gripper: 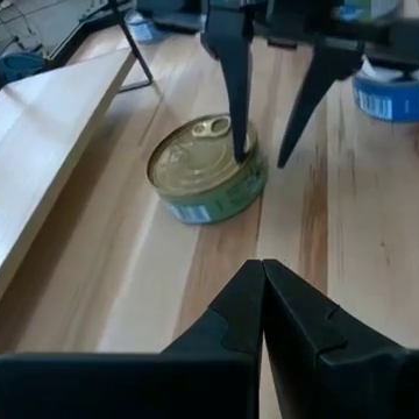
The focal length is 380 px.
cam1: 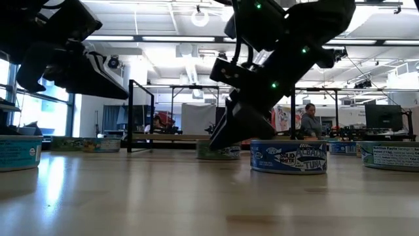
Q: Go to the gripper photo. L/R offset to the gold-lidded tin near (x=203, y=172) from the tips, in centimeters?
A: 2.9 to the left
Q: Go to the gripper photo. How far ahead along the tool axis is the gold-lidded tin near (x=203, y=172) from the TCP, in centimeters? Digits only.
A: 15.2
